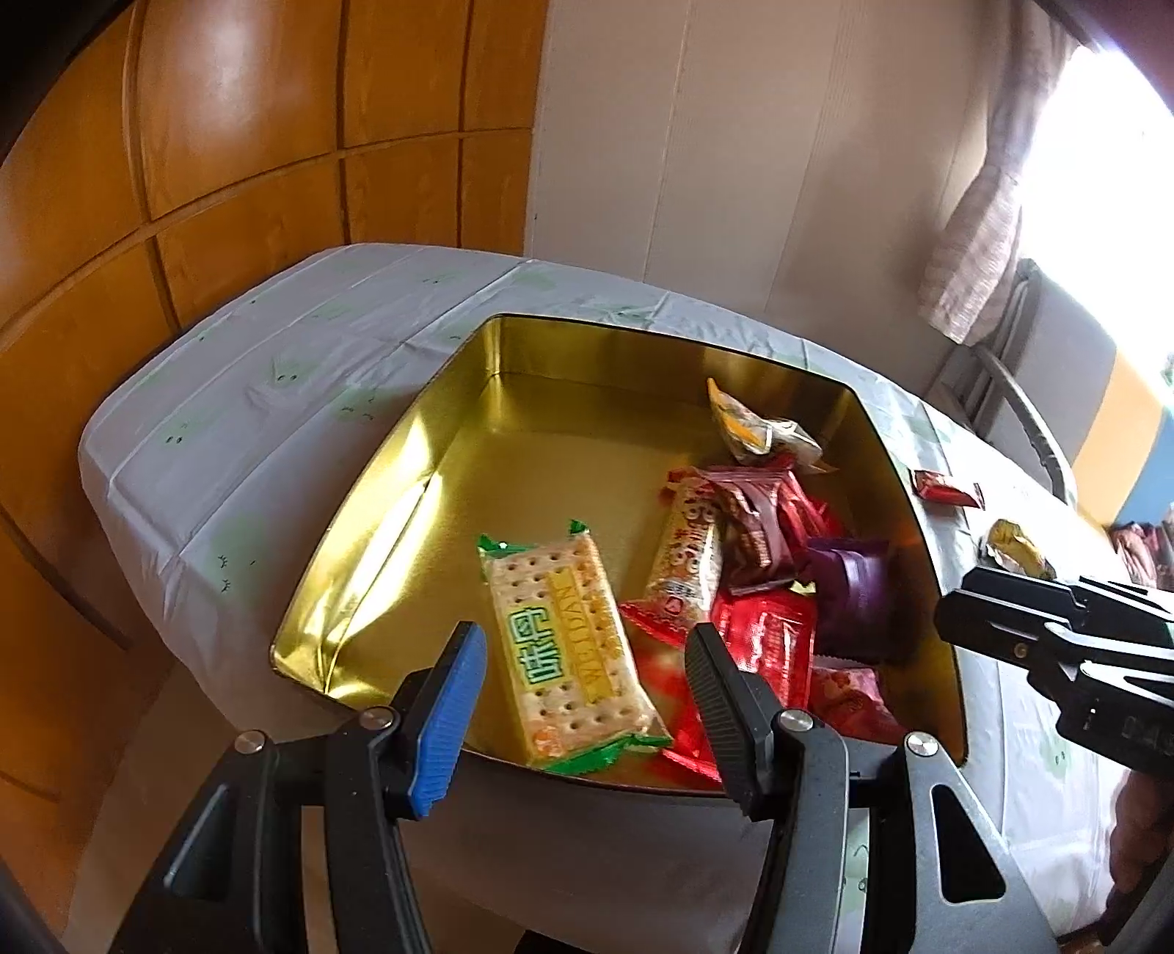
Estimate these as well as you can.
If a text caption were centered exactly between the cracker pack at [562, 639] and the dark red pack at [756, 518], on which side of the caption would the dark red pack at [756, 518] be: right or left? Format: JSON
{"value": "right"}
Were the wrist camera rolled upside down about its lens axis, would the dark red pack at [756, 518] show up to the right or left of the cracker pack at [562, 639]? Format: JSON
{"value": "left"}
